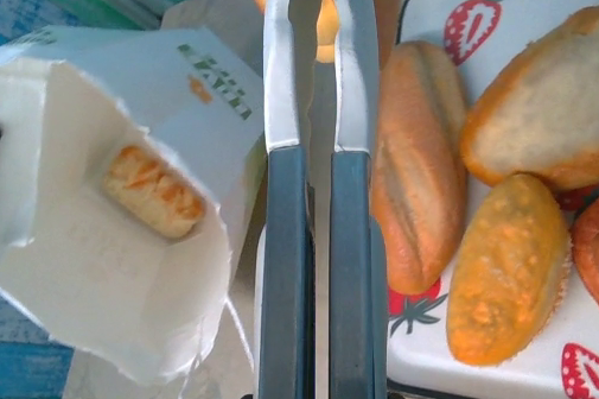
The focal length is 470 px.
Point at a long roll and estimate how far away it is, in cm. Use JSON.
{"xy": [416, 156], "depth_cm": 32.0}
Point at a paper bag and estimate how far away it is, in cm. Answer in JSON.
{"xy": [78, 274], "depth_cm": 39.9}
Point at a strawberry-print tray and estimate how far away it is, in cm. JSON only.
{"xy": [446, 369], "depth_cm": 32.5}
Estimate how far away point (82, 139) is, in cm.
38.5
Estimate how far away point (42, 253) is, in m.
0.368
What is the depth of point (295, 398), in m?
0.076
